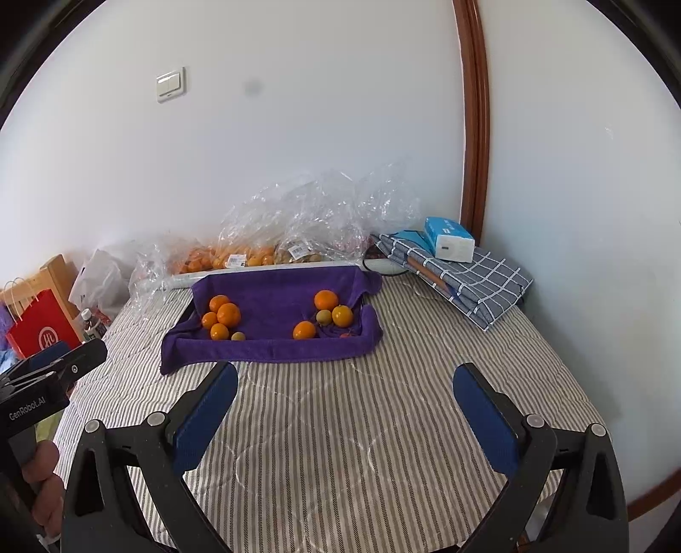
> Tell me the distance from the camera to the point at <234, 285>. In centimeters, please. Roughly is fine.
Approximately 51 centimeters.
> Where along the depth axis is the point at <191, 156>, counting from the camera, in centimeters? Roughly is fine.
53 centimeters from the camera.
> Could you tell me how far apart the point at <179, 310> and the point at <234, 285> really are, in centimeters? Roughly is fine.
About 14 centimeters apart.
